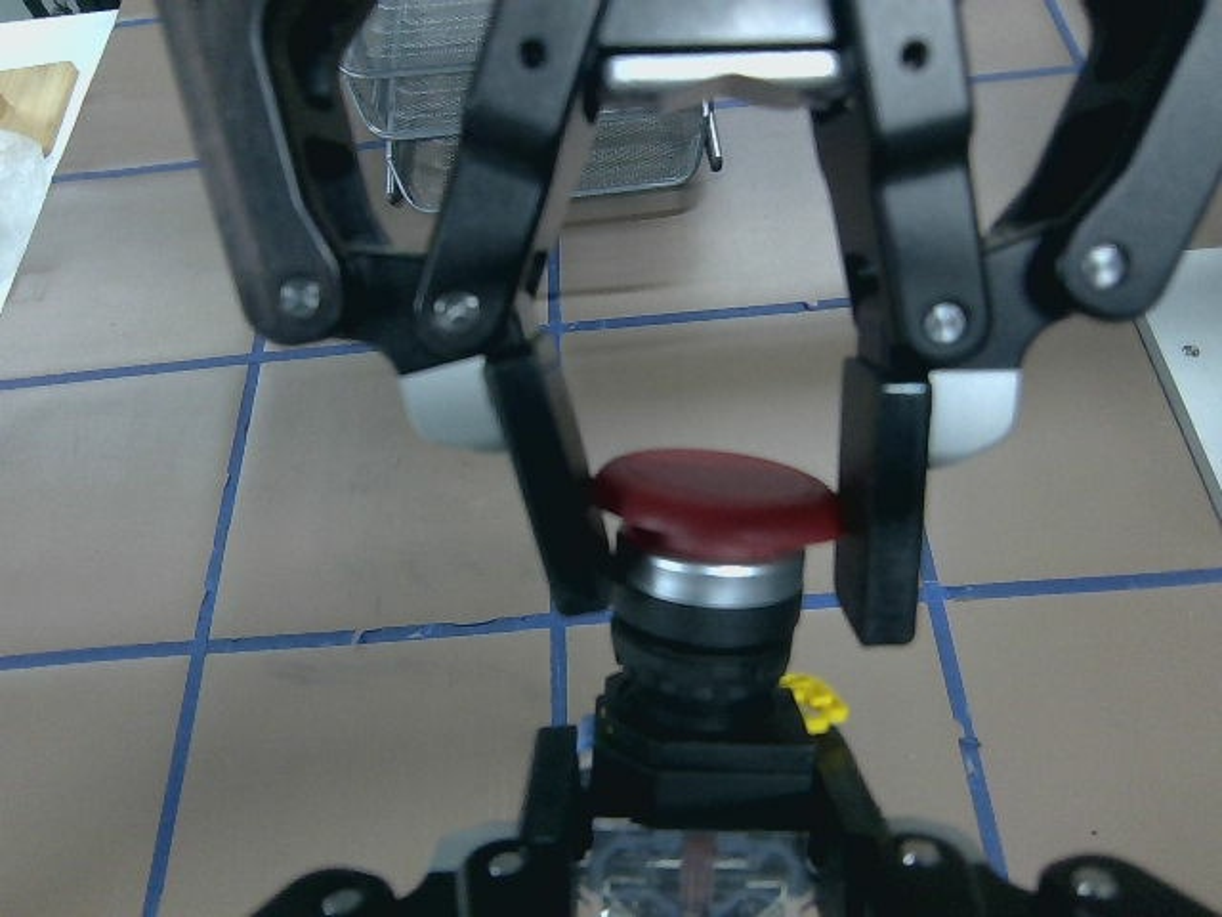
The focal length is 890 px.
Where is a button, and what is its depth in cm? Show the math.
Location: (716, 501)
Endpoints: (598, 505), (839, 505)
Apparent size = 839 − 598 = 241 px
True size ≈ 3.7 cm
Distance from the camera = focal length × true size / apparent size = 890 × 3.7 / 241 = 13.7 cm
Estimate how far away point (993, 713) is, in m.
0.521
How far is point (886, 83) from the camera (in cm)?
10.3
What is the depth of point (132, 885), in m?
0.515
